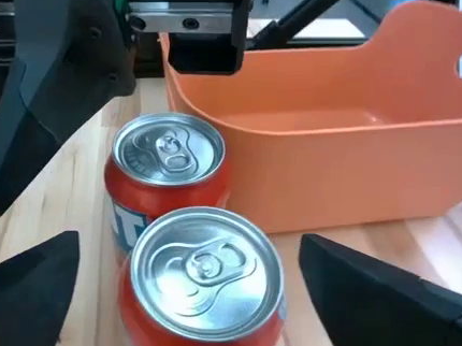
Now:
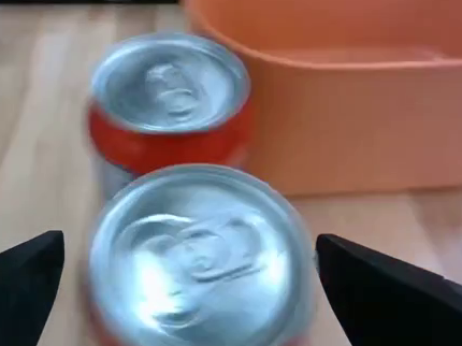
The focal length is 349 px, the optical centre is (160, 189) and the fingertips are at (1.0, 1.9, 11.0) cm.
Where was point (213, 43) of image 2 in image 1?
[195, 118]
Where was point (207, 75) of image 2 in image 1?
[195, 143]
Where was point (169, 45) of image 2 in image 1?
[164, 122]
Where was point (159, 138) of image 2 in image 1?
[165, 189]
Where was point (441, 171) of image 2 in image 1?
[383, 207]
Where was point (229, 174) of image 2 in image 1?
[220, 213]
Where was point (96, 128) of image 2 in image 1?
[114, 185]
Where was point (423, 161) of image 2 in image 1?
[368, 200]
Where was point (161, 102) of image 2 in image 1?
[164, 164]
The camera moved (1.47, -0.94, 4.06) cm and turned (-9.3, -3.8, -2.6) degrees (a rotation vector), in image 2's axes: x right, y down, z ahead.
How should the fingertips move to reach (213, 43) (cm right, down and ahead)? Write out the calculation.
In image 1: (195, 118)
Lens distortion: small
With the camera's turn undone = (195, 118) rotated by (9.3, 3.8, 2.6) degrees = (226, 58)
Disparity in y = 58 - 43 = 15 px
Pixels from centre = 58 - 189 = -131 px
Depth = (focal length * move down - pixels from centre * move ahead) / disparity = (349 * (-0.94) - (-131) * 4.06) / 15 = (-328.06 - (-531.86)) / 15 = 203.8 / 15 = 13.6 cm
Right of the camera = (x - centre x) * depth / focal length = (213 - 160) * 13.6 / 349 = 2.1 cm
Down from the camera = (y - centre y) * depth / focal length = (43 - 189) * 13.6 / 349 = -5.7 cm
From the fingertips = (right, down, depth) - fingertips = (2.1, -5.7, 13.6) - (1.0, 1.9, 11.0) = (1.1, -7.6, 2.6) cm
Between the fingers? no
